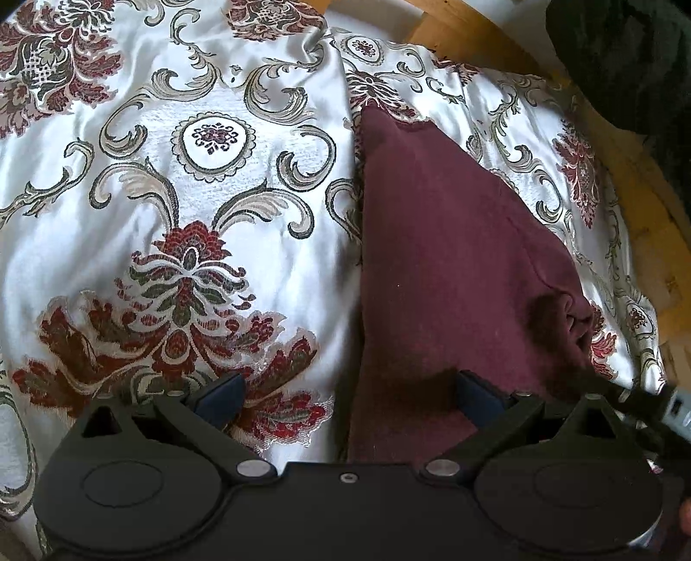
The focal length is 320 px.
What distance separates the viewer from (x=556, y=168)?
353mm

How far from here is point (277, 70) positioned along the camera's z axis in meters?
0.26

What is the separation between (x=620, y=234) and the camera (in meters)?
0.38

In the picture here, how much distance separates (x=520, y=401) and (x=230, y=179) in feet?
0.70

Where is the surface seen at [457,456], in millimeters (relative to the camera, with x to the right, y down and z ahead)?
(24, 36, 63)

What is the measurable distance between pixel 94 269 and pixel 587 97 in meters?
0.59

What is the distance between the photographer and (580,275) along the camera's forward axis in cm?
31.2

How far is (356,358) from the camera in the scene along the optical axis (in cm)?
18.4

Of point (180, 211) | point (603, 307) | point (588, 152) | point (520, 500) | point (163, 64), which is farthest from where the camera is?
point (588, 152)

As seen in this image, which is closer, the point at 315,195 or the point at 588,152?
the point at 315,195

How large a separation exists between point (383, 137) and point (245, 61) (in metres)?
0.18

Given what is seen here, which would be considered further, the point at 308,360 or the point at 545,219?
the point at 545,219

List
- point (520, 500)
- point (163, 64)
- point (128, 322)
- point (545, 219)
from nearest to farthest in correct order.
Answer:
point (520, 500) < point (128, 322) < point (163, 64) < point (545, 219)

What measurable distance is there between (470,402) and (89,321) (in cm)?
19.0

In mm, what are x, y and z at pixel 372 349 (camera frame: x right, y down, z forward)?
(12, 28, 164)

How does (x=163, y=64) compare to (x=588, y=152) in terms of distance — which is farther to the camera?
(x=588, y=152)

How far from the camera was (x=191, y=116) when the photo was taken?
206 millimetres

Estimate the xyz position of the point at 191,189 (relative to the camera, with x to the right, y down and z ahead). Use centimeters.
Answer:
(-10.5, -7.1, 18.6)

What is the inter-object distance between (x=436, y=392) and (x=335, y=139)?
216 millimetres

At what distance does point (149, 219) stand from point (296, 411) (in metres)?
0.14

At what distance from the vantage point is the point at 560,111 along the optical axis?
372 millimetres

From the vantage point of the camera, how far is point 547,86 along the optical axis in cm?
37.7

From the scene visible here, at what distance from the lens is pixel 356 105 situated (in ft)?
0.90
